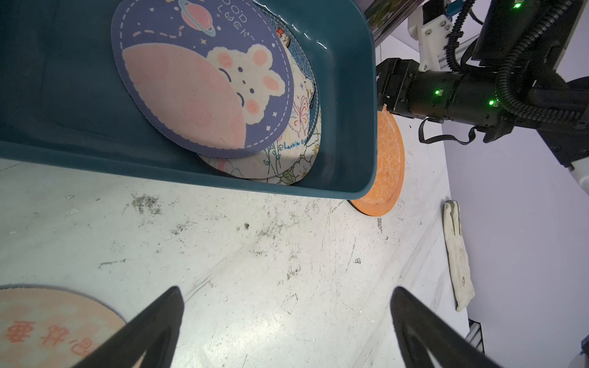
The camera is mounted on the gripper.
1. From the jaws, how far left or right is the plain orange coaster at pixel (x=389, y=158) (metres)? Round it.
0.19 m to the right to line up with the plain orange coaster at pixel (x=389, y=158).
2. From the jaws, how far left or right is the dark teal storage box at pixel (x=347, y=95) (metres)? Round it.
0.09 m to the right to line up with the dark teal storage box at pixel (x=347, y=95).
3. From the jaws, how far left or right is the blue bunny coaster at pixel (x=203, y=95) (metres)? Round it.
0.08 m to the left to line up with the blue bunny coaster at pixel (x=203, y=95).
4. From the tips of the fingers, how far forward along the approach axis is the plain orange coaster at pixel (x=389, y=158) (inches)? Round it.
Approximately 13 in.
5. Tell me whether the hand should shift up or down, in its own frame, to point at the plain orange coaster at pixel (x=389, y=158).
For pointing at the plain orange coaster at pixel (x=389, y=158), the required vertical shift in the gripper frame is down.
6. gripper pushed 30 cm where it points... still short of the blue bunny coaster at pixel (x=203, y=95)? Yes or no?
No.
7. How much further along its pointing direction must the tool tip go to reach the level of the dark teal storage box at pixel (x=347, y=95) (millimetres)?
270 mm more.
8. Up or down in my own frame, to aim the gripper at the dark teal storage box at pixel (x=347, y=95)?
In gripper coordinates, pointing straight at the dark teal storage box at pixel (x=347, y=95) requires the gripper to move up.
